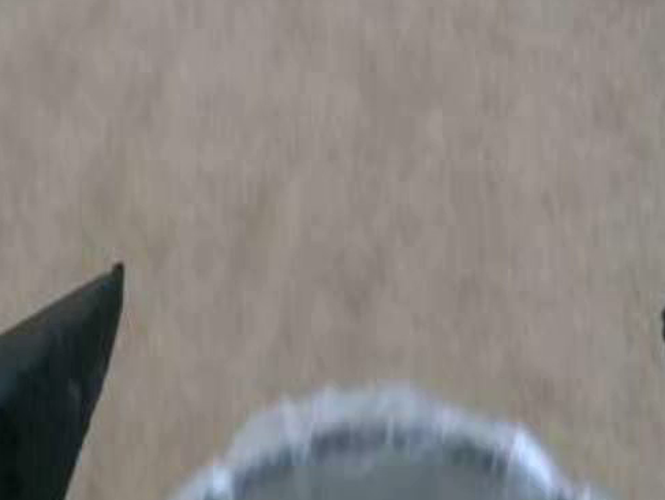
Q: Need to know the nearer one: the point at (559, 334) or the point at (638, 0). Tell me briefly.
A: The point at (559, 334), by the look of it.
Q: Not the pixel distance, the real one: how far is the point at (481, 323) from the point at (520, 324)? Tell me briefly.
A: Looks like 3.3 centimetres.
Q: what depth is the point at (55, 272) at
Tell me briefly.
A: Approximately 58.6 centimetres.
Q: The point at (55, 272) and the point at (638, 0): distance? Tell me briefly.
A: 62.7 centimetres
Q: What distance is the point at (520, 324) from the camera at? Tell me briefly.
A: It's roughly 54.9 centimetres from the lens.
